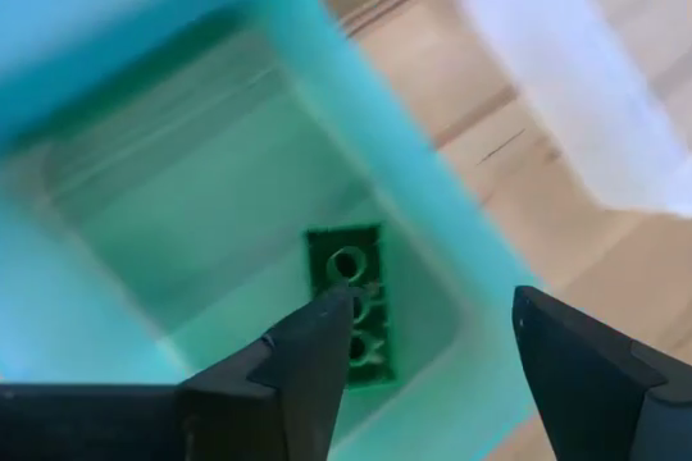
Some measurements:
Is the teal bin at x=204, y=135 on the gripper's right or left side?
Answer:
left
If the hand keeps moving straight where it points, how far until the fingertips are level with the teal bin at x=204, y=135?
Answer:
about 0.084 meters
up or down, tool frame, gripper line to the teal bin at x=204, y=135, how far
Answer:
up by 0.035 meters
